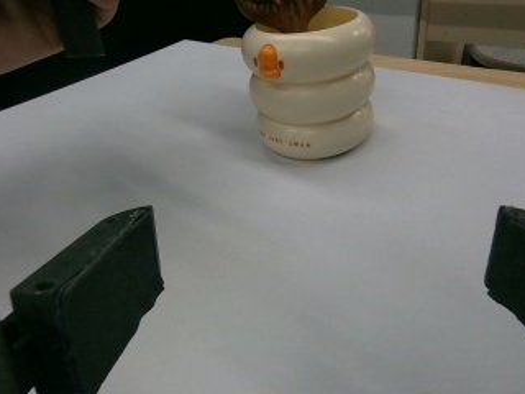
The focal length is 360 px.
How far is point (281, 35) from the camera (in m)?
0.241
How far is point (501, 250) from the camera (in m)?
0.086
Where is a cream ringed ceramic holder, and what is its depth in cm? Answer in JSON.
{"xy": [312, 73], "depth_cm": 24.6}
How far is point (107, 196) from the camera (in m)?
0.291
